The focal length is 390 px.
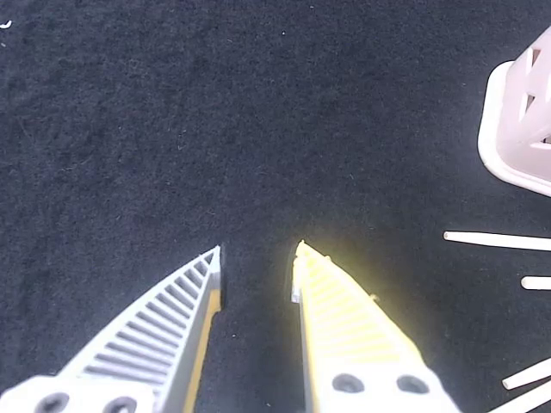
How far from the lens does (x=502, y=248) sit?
0.589 ft

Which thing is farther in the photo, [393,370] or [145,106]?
[145,106]

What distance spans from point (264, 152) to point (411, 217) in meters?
0.074

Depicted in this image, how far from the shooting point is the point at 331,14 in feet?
0.693

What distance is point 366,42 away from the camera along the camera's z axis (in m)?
0.207

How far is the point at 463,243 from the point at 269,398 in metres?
0.109

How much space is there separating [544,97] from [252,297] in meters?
0.144

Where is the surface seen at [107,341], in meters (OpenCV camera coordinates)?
(-0.034, 0.030, 0.083)

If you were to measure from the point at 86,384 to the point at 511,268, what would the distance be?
0.179 meters

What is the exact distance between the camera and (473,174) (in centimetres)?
18.9

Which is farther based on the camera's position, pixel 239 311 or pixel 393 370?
pixel 239 311

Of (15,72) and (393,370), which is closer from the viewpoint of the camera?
(393,370)

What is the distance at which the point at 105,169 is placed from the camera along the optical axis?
0.175 m

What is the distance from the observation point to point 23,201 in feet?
0.552

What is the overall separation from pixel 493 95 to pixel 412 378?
0.174m

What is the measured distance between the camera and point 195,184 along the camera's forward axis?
6.97 inches

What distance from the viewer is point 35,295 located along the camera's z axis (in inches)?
6.24

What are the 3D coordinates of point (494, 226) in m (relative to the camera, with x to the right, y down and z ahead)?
(0.106, 0.012, 0.182)

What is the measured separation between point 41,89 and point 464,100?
206 millimetres

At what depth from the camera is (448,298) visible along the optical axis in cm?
17.1

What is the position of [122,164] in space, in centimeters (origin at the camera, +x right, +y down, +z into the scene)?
(-6.4, -1.6, 17.6)
